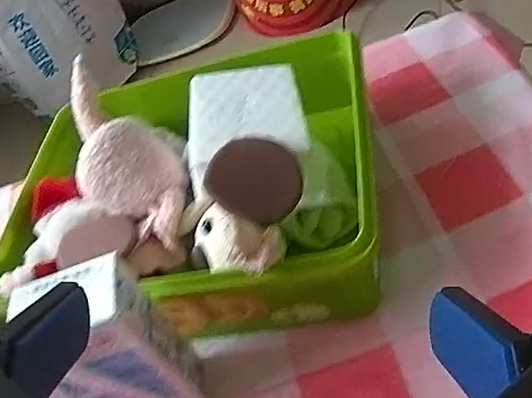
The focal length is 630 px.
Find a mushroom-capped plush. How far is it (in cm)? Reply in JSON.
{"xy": [253, 180], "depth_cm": 33.4}
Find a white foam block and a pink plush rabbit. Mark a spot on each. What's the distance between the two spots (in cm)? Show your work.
White foam block: at (244, 109), depth ≈ 38.9 cm
Pink plush rabbit: at (127, 168), depth ≈ 37.4 cm
Difference in the image plane ≈ 7.9 cm
Depth difference = 38.9 - 37.4 = 1.5 cm
Straight-line distance = √(difference in the image plane² + depth difference²) = √(7.9² + 1.5²) = 8.0 cm
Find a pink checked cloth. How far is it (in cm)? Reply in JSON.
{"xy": [488, 205], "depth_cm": 36.3}
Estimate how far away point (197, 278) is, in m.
0.312
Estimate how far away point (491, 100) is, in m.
0.428
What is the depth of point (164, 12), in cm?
144.3
